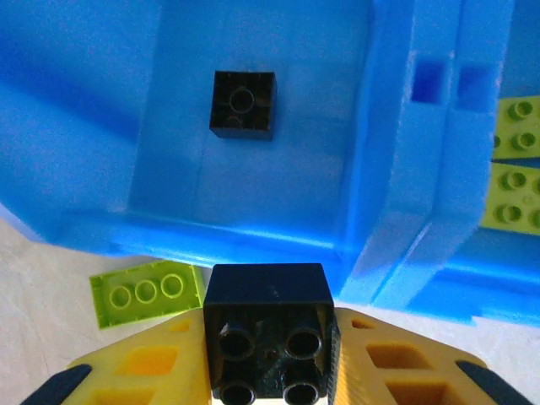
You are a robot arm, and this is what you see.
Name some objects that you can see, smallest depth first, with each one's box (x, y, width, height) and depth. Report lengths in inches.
green toy brick: [481, 163, 59, 72], 6.2 in
green toy brick: [493, 96, 47, 63], 6.5 in
blue plastic bin: [405, 0, 135, 327], 6.8 in
blue plastic bin: [0, 0, 540, 319], 7.5 in
green toy brick: [90, 261, 115, 68], 7.5 in

